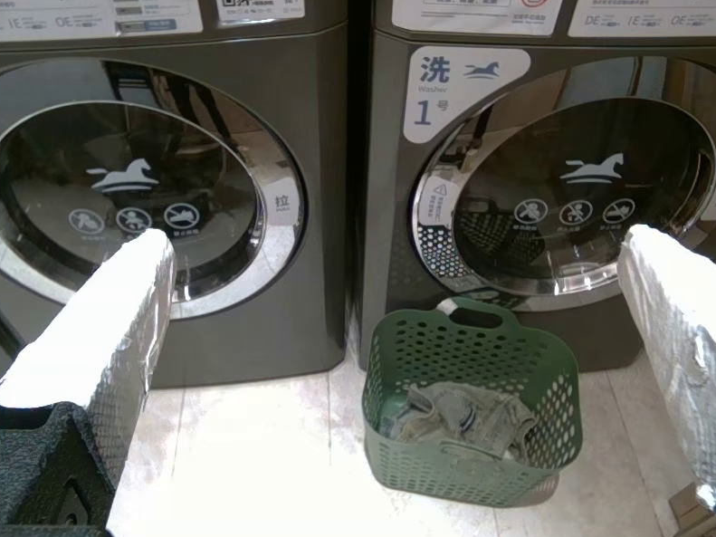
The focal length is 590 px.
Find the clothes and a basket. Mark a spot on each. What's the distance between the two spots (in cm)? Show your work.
Clothes: at (461, 416), depth: about 123.1 cm
Basket: at (470, 347), depth: about 119.1 cm
Gap in the image plane: about 14.9 cm
Depth gap = 123.1 - 119.1 = 4.0 cm
Distance = sqrt(gap in the image plane^2 + depth gap^2) = sqrt(14.9^2 + 4.0^2) = 15.4 cm
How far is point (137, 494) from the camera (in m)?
1.22
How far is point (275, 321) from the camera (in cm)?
119.4
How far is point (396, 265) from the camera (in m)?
1.06
